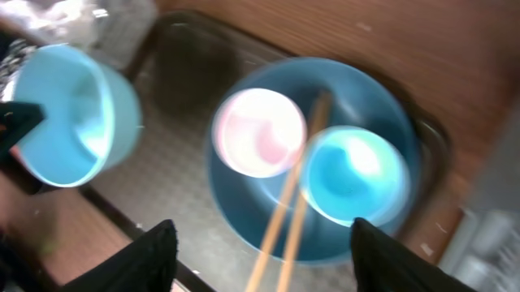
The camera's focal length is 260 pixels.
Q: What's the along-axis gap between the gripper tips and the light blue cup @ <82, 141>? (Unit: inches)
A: 6.9 in
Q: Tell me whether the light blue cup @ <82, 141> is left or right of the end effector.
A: Left
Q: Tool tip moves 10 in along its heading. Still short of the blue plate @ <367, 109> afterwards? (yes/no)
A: No
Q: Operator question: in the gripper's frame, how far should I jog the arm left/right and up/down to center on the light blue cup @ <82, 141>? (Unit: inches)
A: Left by 7.2 in / down by 1.5 in
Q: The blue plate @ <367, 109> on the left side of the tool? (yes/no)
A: No
